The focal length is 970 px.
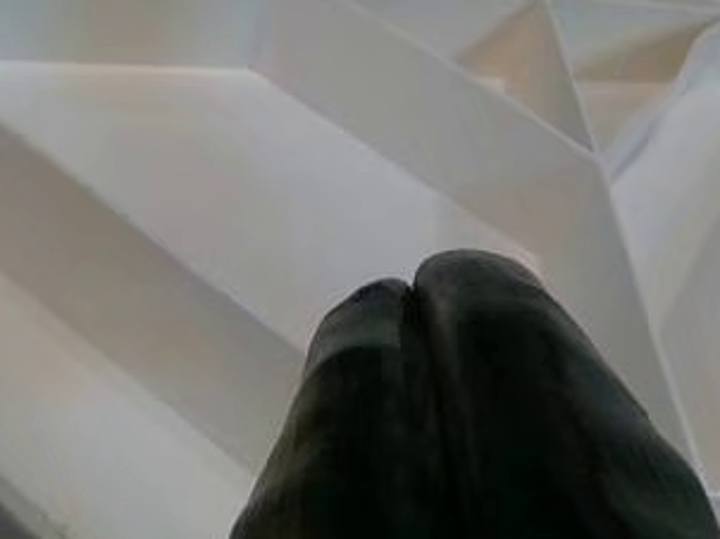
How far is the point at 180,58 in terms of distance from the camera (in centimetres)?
23.5

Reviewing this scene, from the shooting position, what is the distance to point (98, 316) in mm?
164

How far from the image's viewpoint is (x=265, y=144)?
0.741 feet

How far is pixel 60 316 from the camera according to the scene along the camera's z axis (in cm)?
16.7

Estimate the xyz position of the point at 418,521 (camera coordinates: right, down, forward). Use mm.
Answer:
(4, 17, 65)

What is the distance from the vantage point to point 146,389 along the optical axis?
0.529 ft

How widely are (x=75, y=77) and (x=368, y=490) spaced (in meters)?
0.17

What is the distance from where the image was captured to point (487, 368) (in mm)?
72

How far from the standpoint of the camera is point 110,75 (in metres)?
0.22

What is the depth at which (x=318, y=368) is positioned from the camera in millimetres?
79

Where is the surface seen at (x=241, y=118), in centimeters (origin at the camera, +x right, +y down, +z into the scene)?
(-2.8, -3.7, 23.1)

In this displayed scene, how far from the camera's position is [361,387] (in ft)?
0.24

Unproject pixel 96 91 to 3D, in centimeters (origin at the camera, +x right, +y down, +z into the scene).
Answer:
(-6.0, -4.0, 21.7)

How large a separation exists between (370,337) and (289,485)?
0.02 metres
